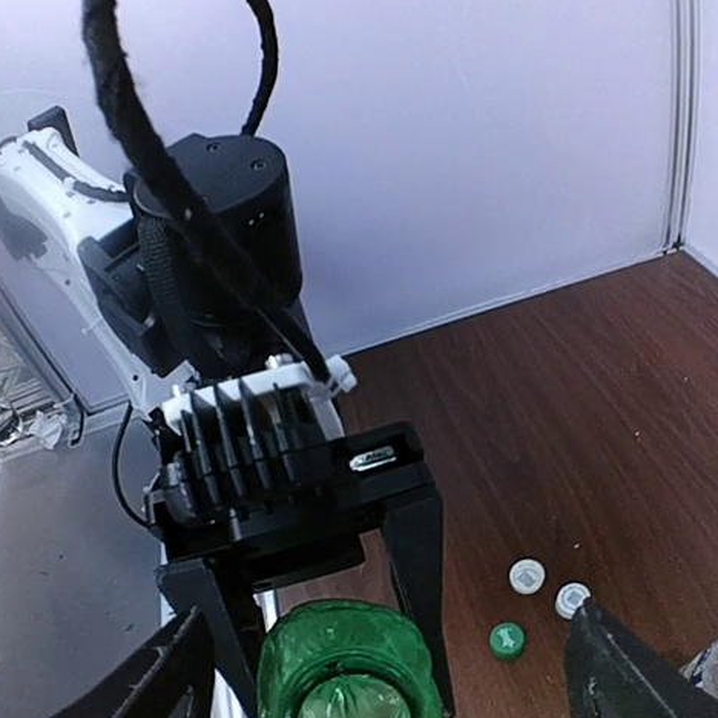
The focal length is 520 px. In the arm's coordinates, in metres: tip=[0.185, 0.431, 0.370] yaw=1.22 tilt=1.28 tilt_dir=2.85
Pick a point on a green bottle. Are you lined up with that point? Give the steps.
Green bottle: pixel (345, 668)
Spot straight below the gripper: (417, 683)
Gap right in the picture ≈ -0.018 m
Gap up in the picture ≈ 0.005 m
Picture right, in the arm's axes = (cos(yaw), sin(yaw)) = (cos(1.22), sin(1.22)) = (0.344, 0.939)
Picture up, in the arm's axes = (-sin(yaw), cos(yaw)) = (-0.939, 0.344)
Move = gap right × picture right + gap up × picture up = -0.018 × (0.344, 0.939) + 0.005 × (-0.939, 0.344) = (-0.011, -0.015) m
Target = tip + move = (0.185, 0.431) + (-0.011, -0.015) = (0.174, 0.416) m
Distance to move = √((-0.011)² + (-0.015)²) = 0.019 m
Lined up (within 0.02 m)? 0.019 < 0.02, so yes
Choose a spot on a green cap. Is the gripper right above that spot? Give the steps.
Green cap: pixel (508, 634)
Spot straight below the gripper: (417, 683)
Gap right in the picture ≈ 0.036 m
Gap up in the picture ≈ 0.113 m
Picture right, in the arm's axes = (cos(yaw), sin(yaw)) = (cos(1.22), sin(1.22)) = (0.344, 0.939)
Picture up, in the arm's axes = (-sin(yaw), cos(yaw)) = (-0.939, 0.344)
Move = gap right × picture right + gap up × picture up = 0.036 × (0.344, 0.939) + 0.113 × (-0.939, 0.344) = (-0.094, 0.073) m
Target = tip + move = (0.185, 0.431) + (-0.094, 0.073) = (0.091, 0.504) m
Distance to move = √((-0.094)² + 0.073²) = 0.119 m
Lined up (within 0.02 m)? 0.119 ≥ 0.02, so no
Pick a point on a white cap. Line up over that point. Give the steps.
White cap: pixel (525, 573)
Spot straight below the gripper: (417, 683)
Gap right in the picture ≈ 0.060 m
Gap up in the picture ≈ 0.172 m
Picture right, in the arm's axes = (cos(yaw), sin(yaw)) = (cos(1.22), sin(1.22)) = (0.344, 0.939)
Picture up, in the arm's axes = (-sin(yaw), cos(yaw)) = (-0.939, 0.344)
Move = gap right × picture right + gap up × picture up = 0.060 × (0.344, 0.939) + 0.172 × (-0.939, 0.344) = (-0.141, 0.116) m
Target = tip + move = (0.185, 0.431) + (-0.141, 0.116) = (0.044, 0.547) m
Distance to move = √((-0.141)² + 0.116²) = 0.183 m
Lined up already (within 0.02 m)? 0.183 ≥ 0.02, so no
